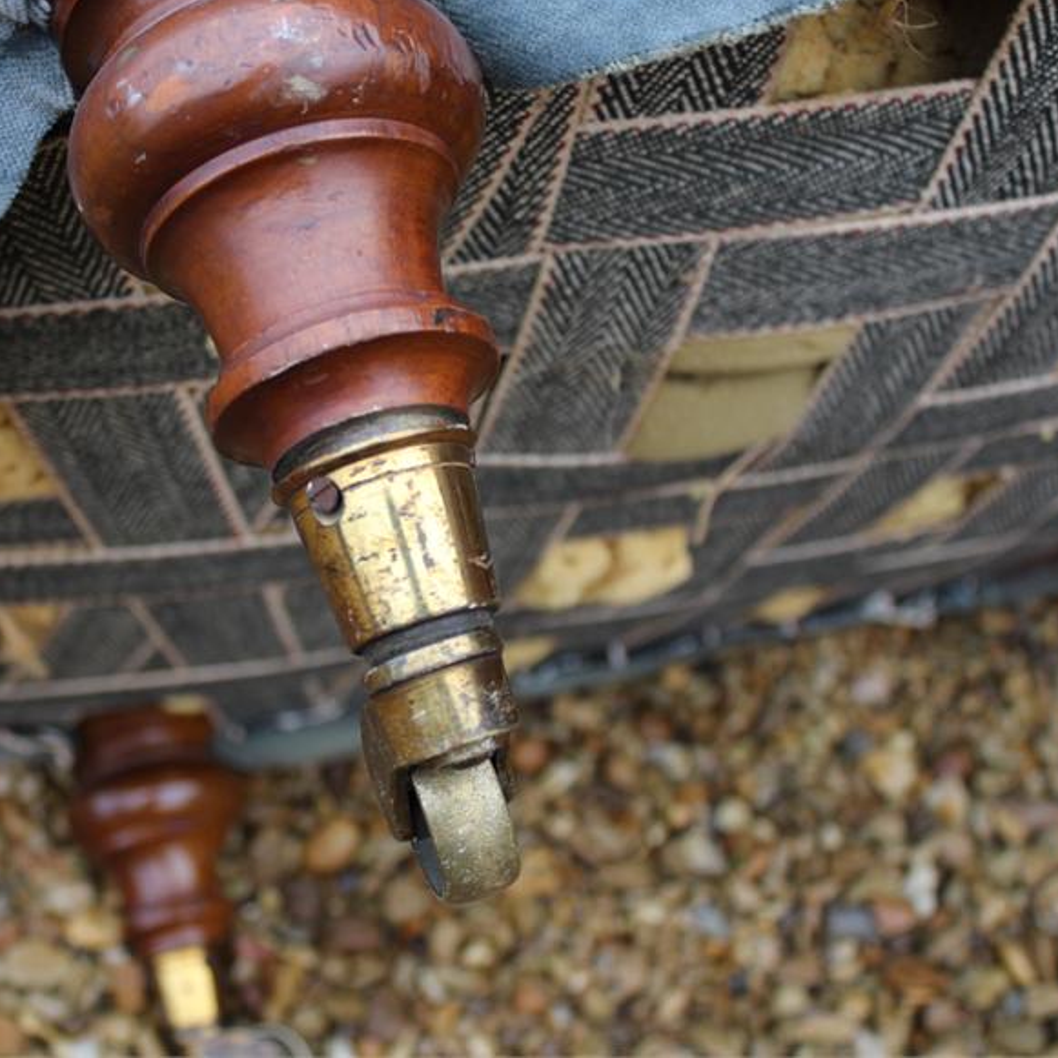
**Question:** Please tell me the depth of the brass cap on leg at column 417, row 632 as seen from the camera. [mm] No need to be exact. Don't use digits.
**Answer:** two hundred ninety-one millimetres

